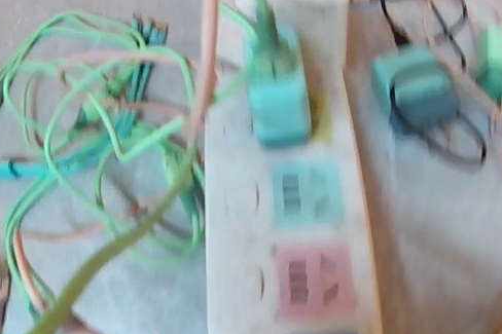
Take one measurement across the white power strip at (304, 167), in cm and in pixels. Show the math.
True size ≈ 7.5 cm
Edge pixels: (206, 172), (358, 165)
Apparent size = √((358 − 206)² + (172 − 165)²) = 152 px
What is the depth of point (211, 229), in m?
0.203
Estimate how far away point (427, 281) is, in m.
0.203
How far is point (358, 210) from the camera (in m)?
0.195
